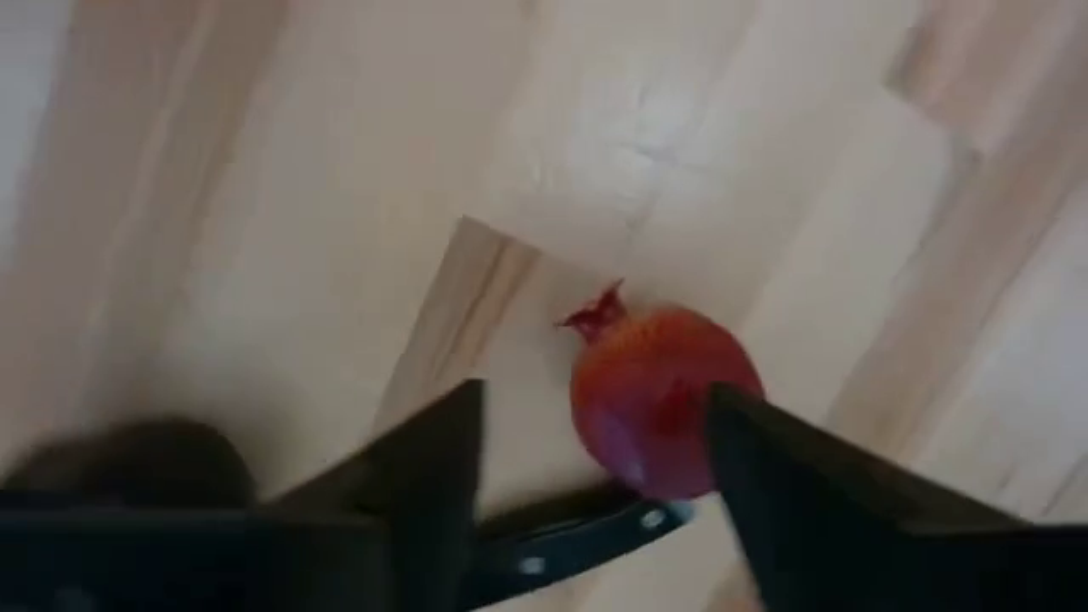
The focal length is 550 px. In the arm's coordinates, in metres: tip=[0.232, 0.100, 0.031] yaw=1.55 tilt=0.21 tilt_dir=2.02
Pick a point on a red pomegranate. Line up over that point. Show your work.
Red pomegranate: at (655, 357)
Going straight down, the gripper lands at: (576, 367)
Error right in the picture: about 0.016 m
Error up in the picture: about 0.003 m
Picture right, in the arm's axes = (cos(yaw), sin(yaw)) = (cos(1.55), sin(1.55)) = (0.021, 1.000)
Picture up, in the arm's axes = (-sin(yaw), cos(yaw)) = (-1.000, 0.021)
Move = error right * picture right + error up * picture up = 0.016 * (0.021, 1.000) + 0.003 * (-1.000, 0.021) = (-0.003, 0.016) m
Target = tip + move = (0.232, 0.100) + (-0.003, 0.016) = (0.229, 0.116) m
Length of the move = sqrt((-0.003)^2 + 0.016^2) = 0.016 m
Lined up before the move (within 0.02 m)? 0.016 < 0.02, so yes
